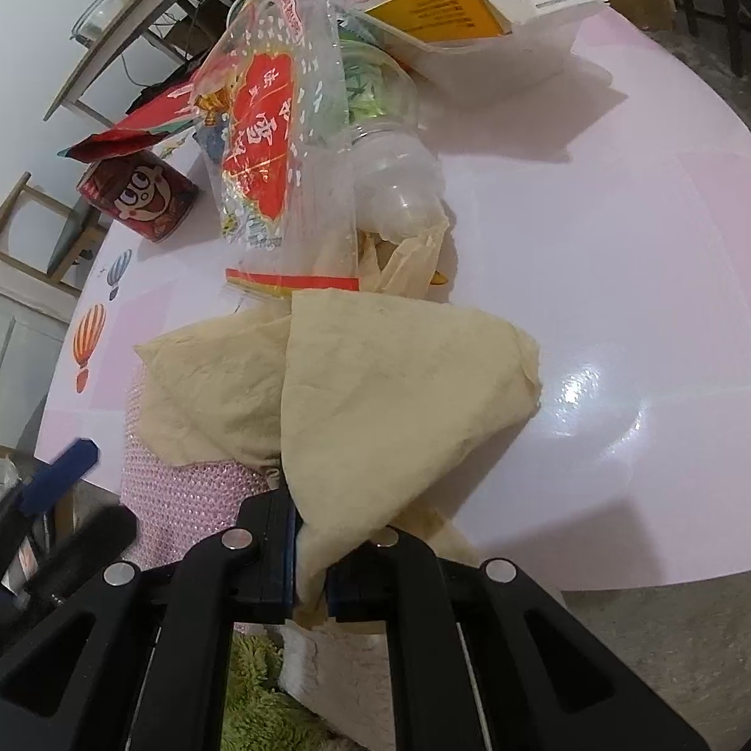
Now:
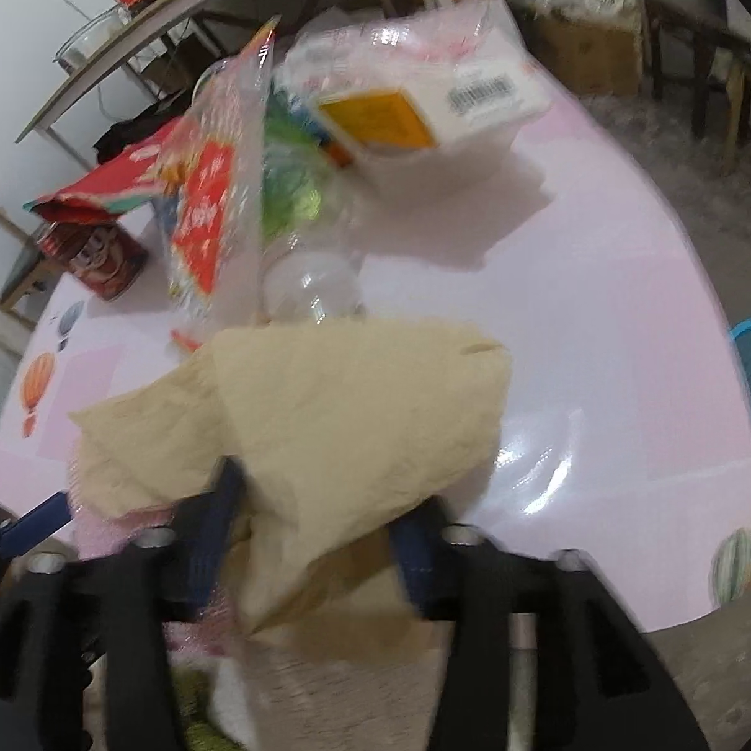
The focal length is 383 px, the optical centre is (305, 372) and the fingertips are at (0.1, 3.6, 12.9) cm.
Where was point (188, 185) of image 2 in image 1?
[234, 108]
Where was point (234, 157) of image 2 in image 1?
[295, 62]
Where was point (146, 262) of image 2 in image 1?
[196, 199]
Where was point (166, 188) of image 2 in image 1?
[207, 119]
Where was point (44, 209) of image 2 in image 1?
[82, 152]
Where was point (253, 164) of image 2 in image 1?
[326, 59]
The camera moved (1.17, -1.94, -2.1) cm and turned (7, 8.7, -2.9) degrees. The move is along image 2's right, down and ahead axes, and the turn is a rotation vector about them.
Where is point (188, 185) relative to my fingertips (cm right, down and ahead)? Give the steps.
Same point in image 1: (234, 108)
Lens distortion: too large to triangulate
Estimated depth ≈ 17.7 cm
Right of the camera ≈ -6.1 cm
Down from the camera ≈ -9.9 cm
Offset = (right, down, depth) − fingertips = (-6.1, -9.9, 17.7) − (0.1, 3.6, 12.9) = (-6.2, -13.5, 4.8) cm
Between the fingers? no
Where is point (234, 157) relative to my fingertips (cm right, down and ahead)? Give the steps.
Same point in image 1: (295, 62)
Lens distortion: too large to triangulate
Estimated depth ≈ 13.2 cm
Right of the camera ≈ -2.8 cm
Down from the camera ≈ -8.5 cm
Offset = (right, down, depth) − fingertips = (-2.8, -8.5, 13.2) − (0.1, 3.6, 12.9) = (-2.9, -12.1, 0.3) cm
Between the fingers? no
